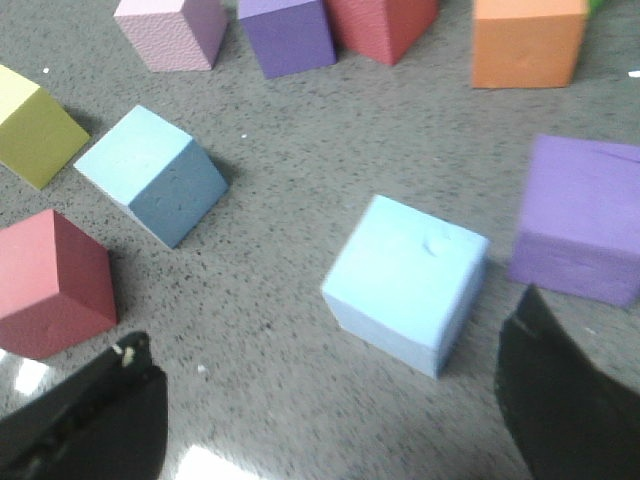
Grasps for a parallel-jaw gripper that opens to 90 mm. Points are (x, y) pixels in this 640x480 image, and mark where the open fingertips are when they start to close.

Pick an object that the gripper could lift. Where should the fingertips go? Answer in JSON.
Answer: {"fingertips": [[333, 256], [486, 336]]}

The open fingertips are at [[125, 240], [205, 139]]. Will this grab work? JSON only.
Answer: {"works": true}

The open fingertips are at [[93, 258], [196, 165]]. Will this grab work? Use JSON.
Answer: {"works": false, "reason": "finger_hits_object"}

